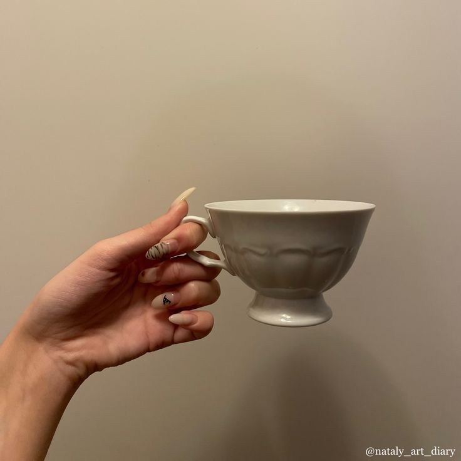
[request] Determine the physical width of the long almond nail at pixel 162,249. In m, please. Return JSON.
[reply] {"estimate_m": 0.009}
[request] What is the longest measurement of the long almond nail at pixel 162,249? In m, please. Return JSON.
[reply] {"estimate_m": 0.021}
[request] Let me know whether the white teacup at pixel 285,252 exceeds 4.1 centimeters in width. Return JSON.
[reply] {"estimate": true}
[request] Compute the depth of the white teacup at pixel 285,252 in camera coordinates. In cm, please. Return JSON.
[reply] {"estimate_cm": 35.8}
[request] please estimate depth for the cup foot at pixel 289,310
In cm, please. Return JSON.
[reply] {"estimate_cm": 38.5}
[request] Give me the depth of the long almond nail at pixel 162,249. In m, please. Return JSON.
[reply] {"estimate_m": 0.392}
